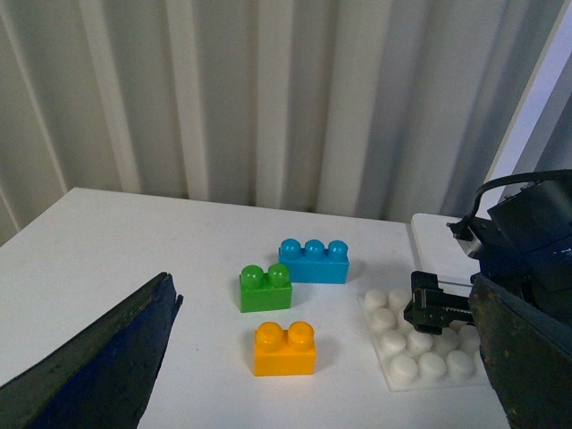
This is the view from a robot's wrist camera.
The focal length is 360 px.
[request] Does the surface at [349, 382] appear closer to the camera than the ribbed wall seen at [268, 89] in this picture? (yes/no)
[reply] yes
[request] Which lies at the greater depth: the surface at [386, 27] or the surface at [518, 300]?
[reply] the surface at [386, 27]
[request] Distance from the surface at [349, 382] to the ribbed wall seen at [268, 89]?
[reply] 0.459m
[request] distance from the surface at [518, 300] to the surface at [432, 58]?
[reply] 0.577m
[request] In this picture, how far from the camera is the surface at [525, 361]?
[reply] 0.077m
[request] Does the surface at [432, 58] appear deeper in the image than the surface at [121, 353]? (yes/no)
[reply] yes
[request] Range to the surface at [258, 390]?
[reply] 0.370m
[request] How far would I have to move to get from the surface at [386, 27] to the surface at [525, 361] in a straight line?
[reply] 0.548m
